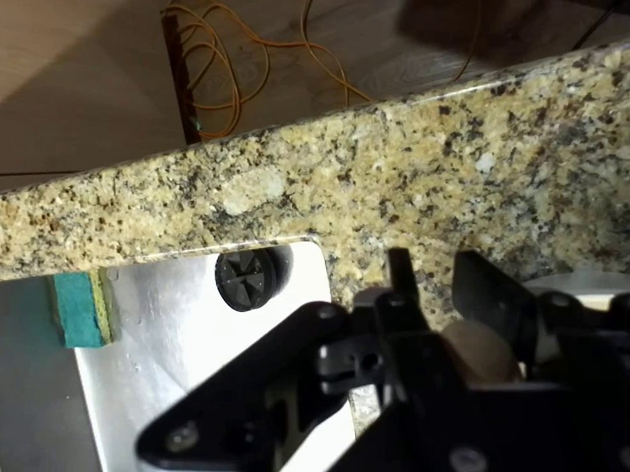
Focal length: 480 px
(1) Estimate the distance from the camera to pixel 244,337. Reply in plain English.
Solution: About 0.621 meters.
(2) Camera-to-pixel 317,334 range? Reply in plain English.
Solution: It's roughly 0.112 meters from the lens.
(3) Which is farther out, pixel 192,131 or pixel 518,366? Reply in plain English.
Solution: Pixel 192,131 is the farther one.
(4) How far is pixel 283,179 from where the picture was taken? Reply in plain English.
Solution: 0.378 meters, roughly.
(5) How far is pixel 538,202 from me, looking through this camera? Reply in plain English.
Solution: I'd estimate 0.296 meters.
(6) Depth reading at pixel 390,161? Reply in plain English.
Solution: 0.336 meters.
